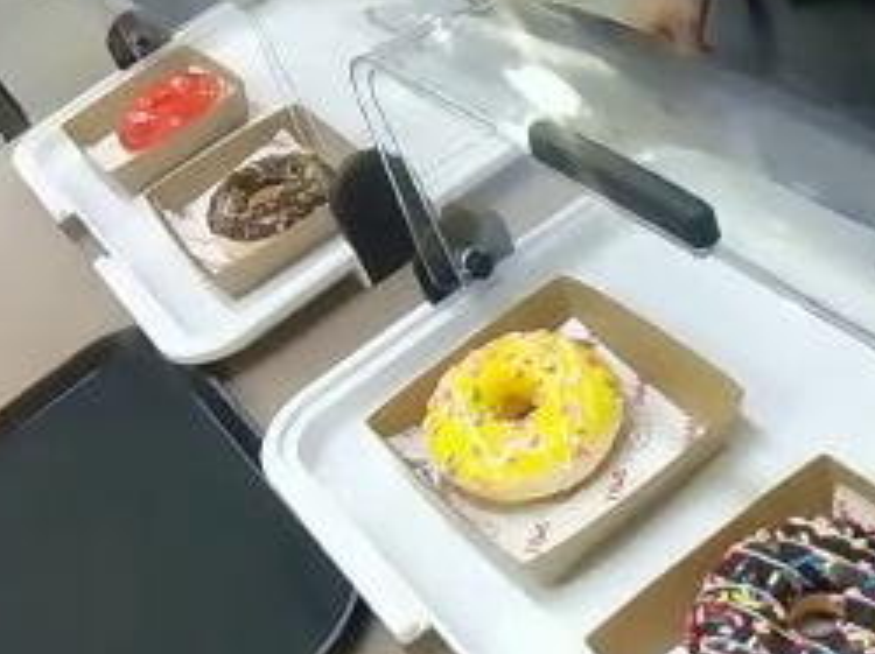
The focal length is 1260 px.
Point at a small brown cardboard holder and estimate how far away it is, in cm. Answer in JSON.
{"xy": [691, 386], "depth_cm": 57.0}
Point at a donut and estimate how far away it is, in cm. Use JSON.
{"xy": [526, 414], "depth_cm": 59.6}
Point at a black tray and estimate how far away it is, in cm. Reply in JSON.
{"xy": [92, 596], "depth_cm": 65.0}
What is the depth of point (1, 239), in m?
0.979
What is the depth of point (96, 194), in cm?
95.3
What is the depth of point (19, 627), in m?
0.653
